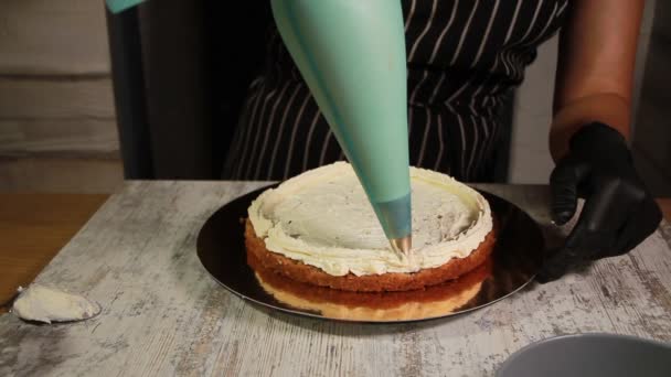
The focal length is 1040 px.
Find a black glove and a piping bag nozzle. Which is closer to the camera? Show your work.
Black glove: pixel (603, 201), depth: about 86.6 cm
Piping bag nozzle: pixel (396, 223), depth: about 77.2 cm
Compare the depths: 77.2 < 86.6
Answer: piping bag nozzle
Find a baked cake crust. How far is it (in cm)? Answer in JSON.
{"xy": [366, 279], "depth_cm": 81.2}
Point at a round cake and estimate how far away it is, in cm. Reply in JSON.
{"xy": [355, 237], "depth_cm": 86.2}
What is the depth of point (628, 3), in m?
1.114
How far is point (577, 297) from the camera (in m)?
0.852
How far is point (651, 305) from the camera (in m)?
0.838
